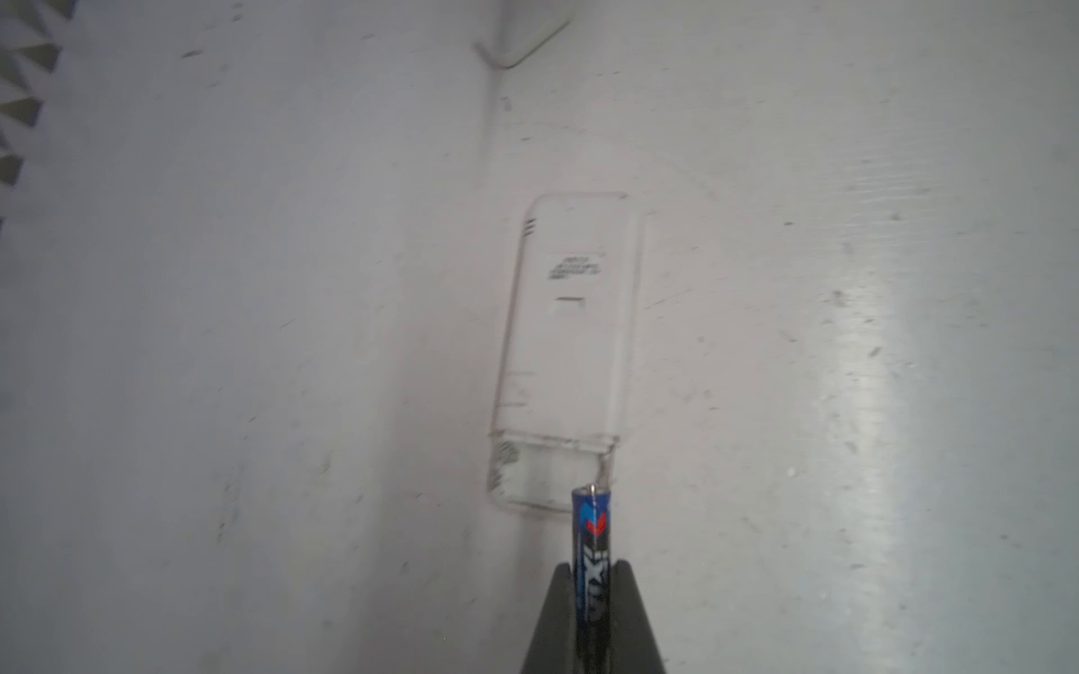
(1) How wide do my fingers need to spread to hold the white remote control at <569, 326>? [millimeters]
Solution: Around 61 millimeters.
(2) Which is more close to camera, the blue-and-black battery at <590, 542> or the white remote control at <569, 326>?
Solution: The blue-and-black battery.
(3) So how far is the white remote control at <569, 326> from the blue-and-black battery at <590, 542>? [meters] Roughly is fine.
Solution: Around 0.11 meters.
